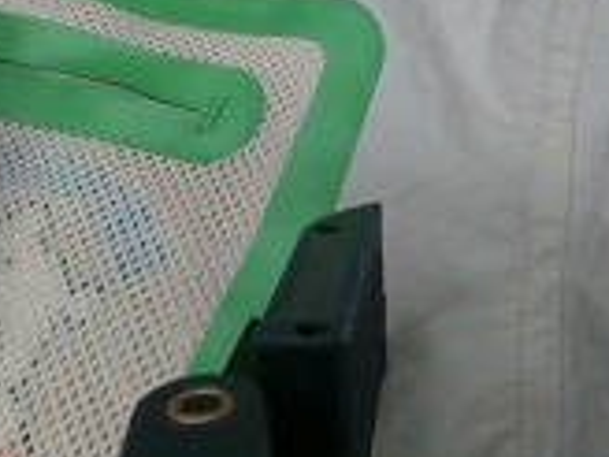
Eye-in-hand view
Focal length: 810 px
How distant is the surface at column 68, row 5 from the surface at column 592, row 343?
(a) 36 cm
(b) 19 cm
(c) 10 cm
(d) 6 cm
Answer: (c) 10 cm
How far away from the viewer does the surface at column 592, row 343 sit?
(a) 1 cm
(b) 3 cm
(c) 5 cm
(d) 10 cm
Answer: (d) 10 cm
Estimate the camera's range to the surface at column 298, row 358.
(a) 7 cm
(b) 1 cm
(c) 2 cm
(d) 4 cm
Answer: (a) 7 cm
Please estimate how far the surface at column 298, row 358 lies from the surface at column 536, row 280. A rough figure will do.
Answer: 5 cm.
Let me check the distance from the surface at column 1, row 391 to the surface at column 514, row 146.
(a) 8 cm
(b) 17 cm
Answer: (a) 8 cm
Estimate the camera's range to the surface at column 514, row 146.
(a) 12 cm
(b) 7 cm
Answer: (a) 12 cm
